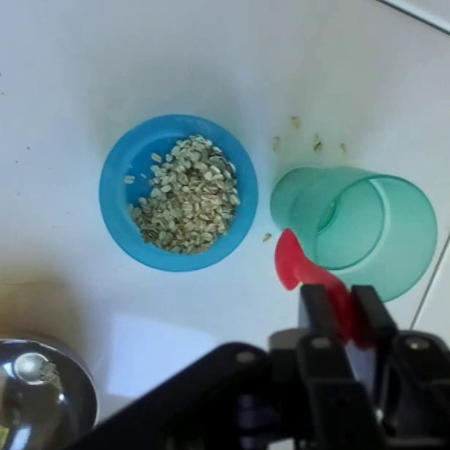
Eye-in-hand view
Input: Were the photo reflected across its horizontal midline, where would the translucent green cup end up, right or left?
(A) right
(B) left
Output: A
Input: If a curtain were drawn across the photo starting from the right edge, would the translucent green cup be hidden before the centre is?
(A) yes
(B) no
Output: A
